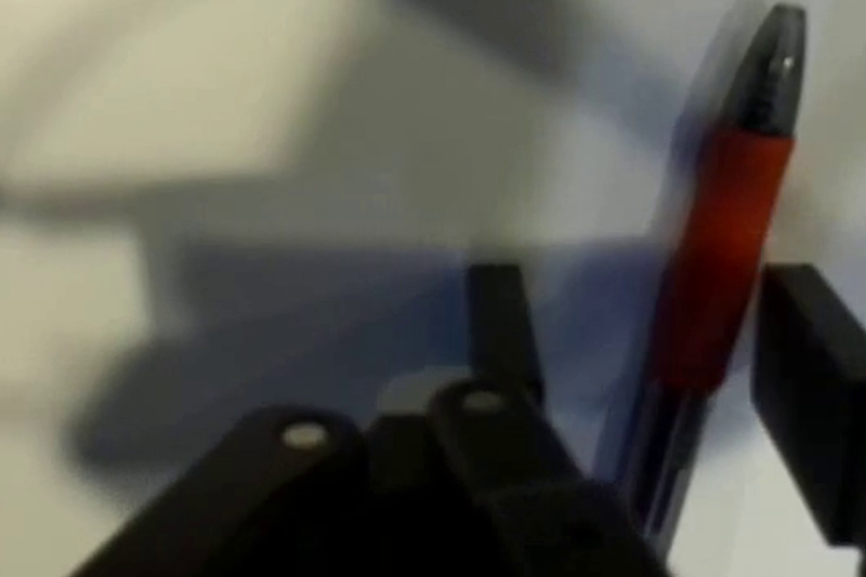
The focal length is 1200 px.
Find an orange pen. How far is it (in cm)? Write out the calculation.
Pixel: (722, 257)
Edge pixels: (669, 260), (754, 287)
Span in the image = √((754 - 669)² + (287 - 260)²) = 89 px
Physical span ≈ 1.2 cm
Distance from the camera = focal length · physical span / span in the image = 1200 · 1.2 / 89 = 16.2 cm
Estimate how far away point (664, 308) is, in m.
0.170
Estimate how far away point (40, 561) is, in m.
0.179
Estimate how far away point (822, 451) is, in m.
0.147
